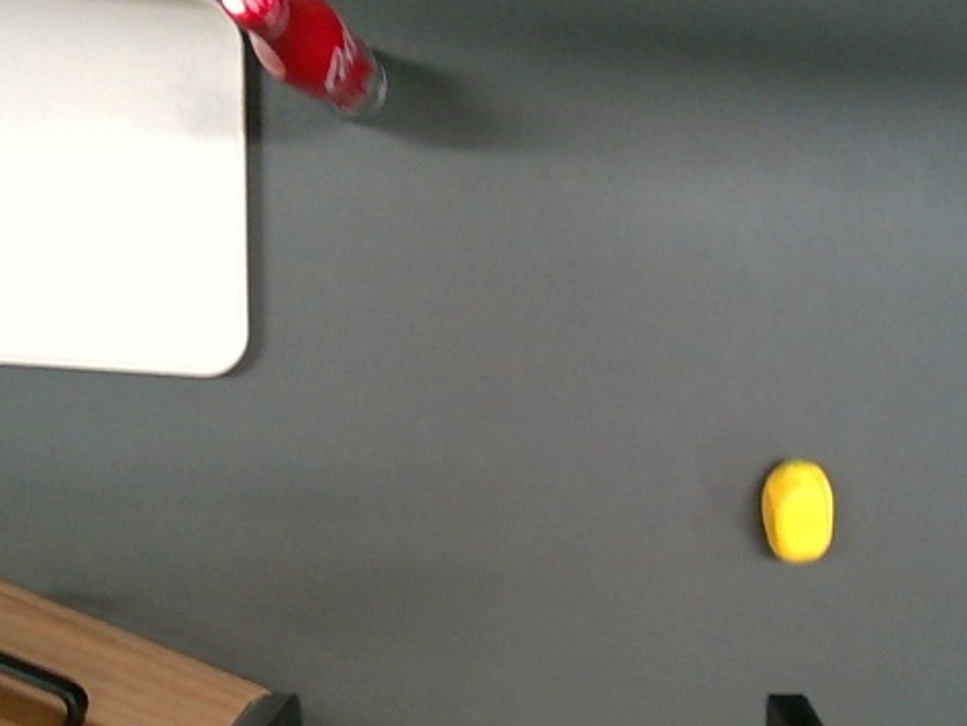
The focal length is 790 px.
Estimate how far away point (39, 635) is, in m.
0.583
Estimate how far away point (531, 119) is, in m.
0.569
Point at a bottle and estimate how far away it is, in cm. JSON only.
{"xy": [304, 41], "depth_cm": 43.0}
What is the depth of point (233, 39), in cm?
55.1
